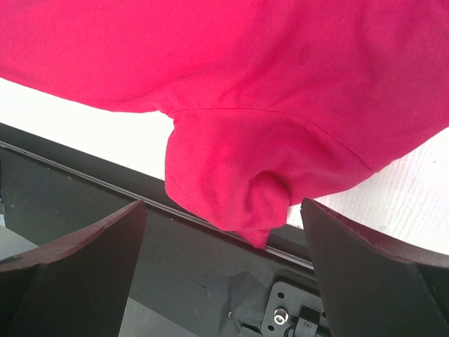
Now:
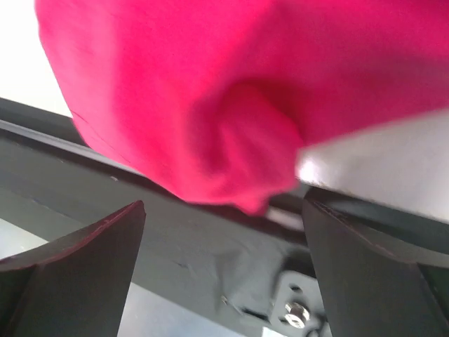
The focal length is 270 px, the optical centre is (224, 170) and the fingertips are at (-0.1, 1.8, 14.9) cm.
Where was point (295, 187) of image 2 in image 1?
[284, 231]
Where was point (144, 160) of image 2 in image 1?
[205, 205]
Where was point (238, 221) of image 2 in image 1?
[248, 250]
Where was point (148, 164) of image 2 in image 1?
[207, 207]
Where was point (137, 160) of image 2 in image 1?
[201, 205]
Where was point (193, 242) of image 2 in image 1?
[215, 266]
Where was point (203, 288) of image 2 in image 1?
[213, 308]
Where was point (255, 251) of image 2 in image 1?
[256, 272]
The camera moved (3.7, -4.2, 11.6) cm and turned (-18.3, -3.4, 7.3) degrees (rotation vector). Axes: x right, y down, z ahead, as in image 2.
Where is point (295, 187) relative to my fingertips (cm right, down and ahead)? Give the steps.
Same point in image 1: (284, 231)
Lens distortion: small
With the camera's turn undone = (284, 231) rotated by (18.3, 3.4, -7.3) degrees = (302, 135)
Parallax in y = 135 - 187 = -52 px
Pixels from centre = 135 - 170 = -35 px
Depth = (focal length · move down - pixels from centre · move ahead) / parallax = (270 · (-4.2) - (-35) · 11.6) / (-52) = (-1134 - (-406)) / (-52) = -728 / (-52) = 14.0 cm
Right of the camera = (x - centre x) · depth / focal length = (295 - 224) · 14.0 / 270 = 3.7 cm
Down from the camera = (y - centre y) · depth / focal length = (187 - 170) · 14.0 / 270 = 0.9 cm
From the fingertips = (right, down, depth) - fingertips = (3.7, 0.9, 14.0) - (-0.1, 1.8, 14.9) = (3.8, -0.9, -0.9) cm
Between the fingers? maybe
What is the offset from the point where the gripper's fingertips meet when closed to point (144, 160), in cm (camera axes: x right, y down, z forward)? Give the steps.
Same point in image 1: (205, 205)
Lens distortion: small
With the camera's turn undone = (205, 205) rotated by (18.3, 3.4, -7.3) degrees = (220, 119)
Parallax in x = 220 - 144 = 76 px
Pixels from centre = 220 - 224 = -4 px
Depth = (focal length · move right - pixels from centre · move ahead) / parallax = (270 · 3.7 - (-4) · 11.6) / 76 = (999 - (-46.4)) / 76 = 1045.4 / 76 = 13.8 cm
Right of the camera = (x - centre x) · depth / focal length = (144 - 224) · 13.8 / 270 = -4.1 cm
Down from the camera = (y - centre y) · depth / focal length = (160 - 170) · 13.8 / 270 = -0.5 cm
From the fingertips = (right, down, depth) - fingertips = (-4.1, -0.5, 13.8) - (-0.1, 1.8, 14.9) = (-4.0, -2.3, -1.1) cm
Between the fingers? no
